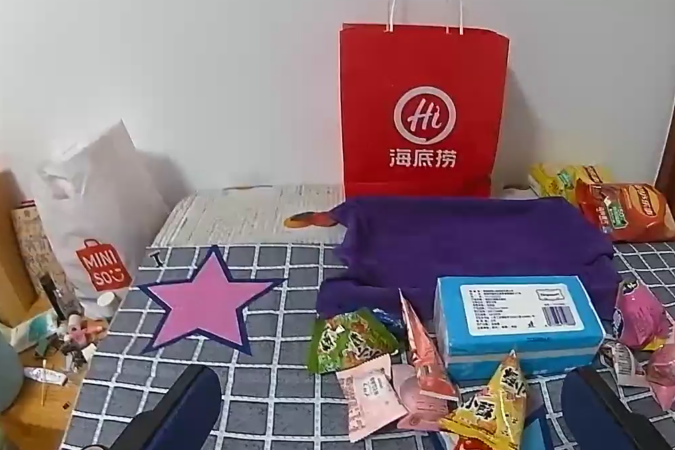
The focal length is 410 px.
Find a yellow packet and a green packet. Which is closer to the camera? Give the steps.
Yellow packet: at (492, 418), depth ≈ 29.2 cm
Green packet: at (348, 340), depth ≈ 36.8 cm
Compare the depths: 29.2 < 36.8
Closer to the camera: yellow packet
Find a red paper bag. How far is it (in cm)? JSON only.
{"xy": [422, 93], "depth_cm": 51.4}
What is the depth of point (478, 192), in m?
0.611
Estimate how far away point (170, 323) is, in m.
0.408
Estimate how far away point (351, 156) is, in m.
0.565
